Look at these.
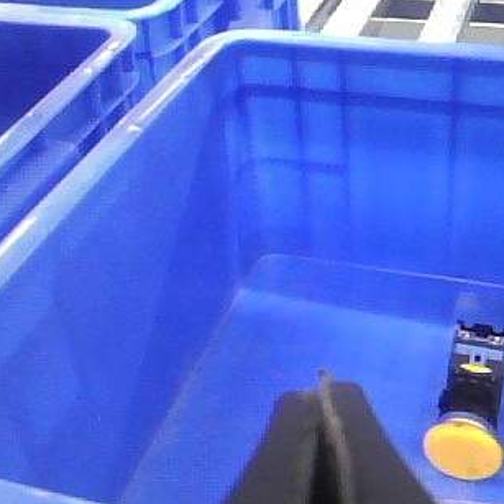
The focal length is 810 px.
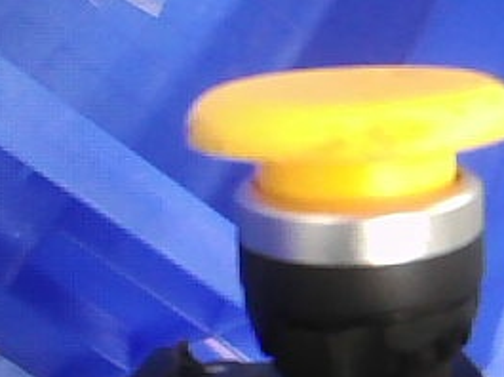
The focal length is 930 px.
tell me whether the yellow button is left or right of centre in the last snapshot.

Right.

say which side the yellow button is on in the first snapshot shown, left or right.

Right.

